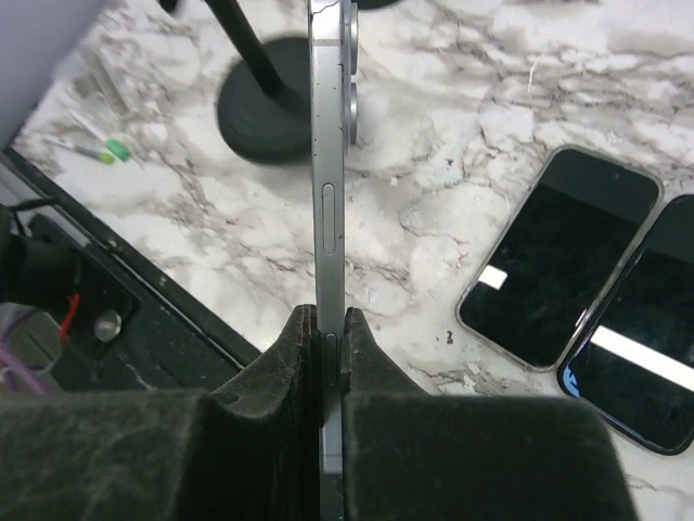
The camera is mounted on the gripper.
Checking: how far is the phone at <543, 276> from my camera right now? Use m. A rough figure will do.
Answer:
0.28 m
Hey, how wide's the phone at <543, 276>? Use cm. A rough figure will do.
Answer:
7 cm
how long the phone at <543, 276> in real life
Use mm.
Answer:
147 mm
